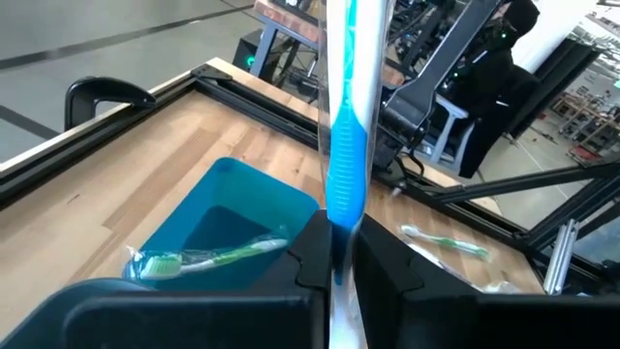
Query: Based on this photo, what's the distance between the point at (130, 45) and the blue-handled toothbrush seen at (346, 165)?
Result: The distance of the point at (130, 45) from the blue-handled toothbrush seen at (346, 165) is about 295.7 cm.
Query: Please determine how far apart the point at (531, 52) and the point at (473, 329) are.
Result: The point at (531, 52) and the point at (473, 329) are 556.5 cm apart.
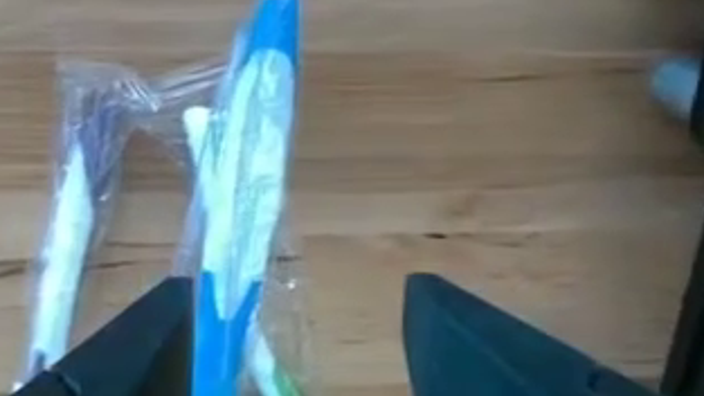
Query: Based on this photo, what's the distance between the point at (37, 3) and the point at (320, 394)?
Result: The distance of the point at (37, 3) from the point at (320, 394) is about 12.4 cm.
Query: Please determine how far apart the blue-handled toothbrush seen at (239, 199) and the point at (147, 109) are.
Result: The blue-handled toothbrush seen at (239, 199) and the point at (147, 109) are 3.0 cm apart.
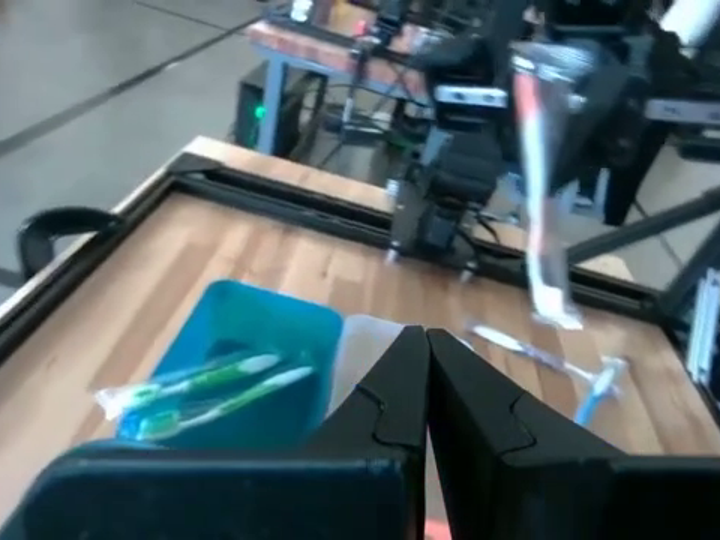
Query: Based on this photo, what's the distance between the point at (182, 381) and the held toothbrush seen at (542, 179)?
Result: The distance of the point at (182, 381) from the held toothbrush seen at (542, 179) is about 28.3 cm.
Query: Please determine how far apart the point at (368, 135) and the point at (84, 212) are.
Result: The point at (368, 135) and the point at (84, 212) are 239.7 cm apart.
